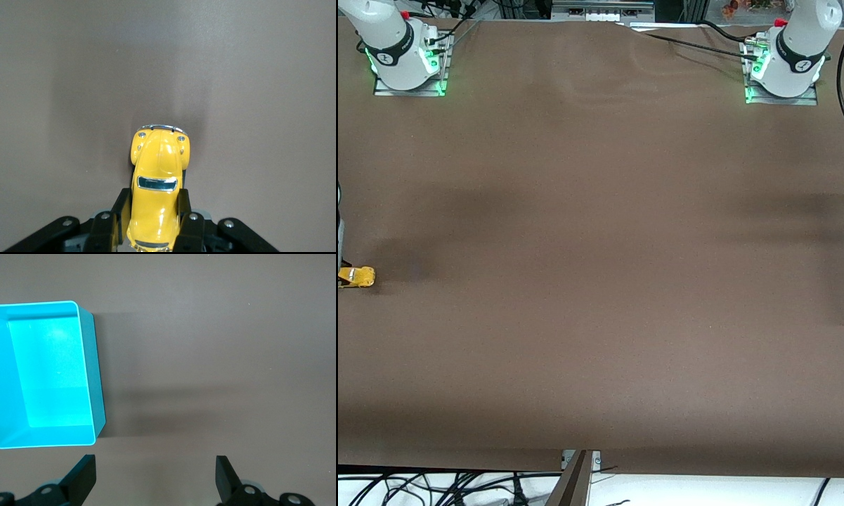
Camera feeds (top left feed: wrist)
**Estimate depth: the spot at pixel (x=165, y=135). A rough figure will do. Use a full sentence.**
Measured from the camera, the spot at pixel (x=165, y=135) is 15 cm away.

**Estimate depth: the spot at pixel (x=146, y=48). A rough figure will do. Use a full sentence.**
Measured from the camera, the spot at pixel (x=146, y=48) is 18 cm away.

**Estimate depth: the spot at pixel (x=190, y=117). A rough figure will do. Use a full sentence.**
Measured from the camera, the spot at pixel (x=190, y=117) is 18 cm away.

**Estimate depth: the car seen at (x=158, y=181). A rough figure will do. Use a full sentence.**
Measured from the camera, the car seen at (x=158, y=181) is 14 cm away.

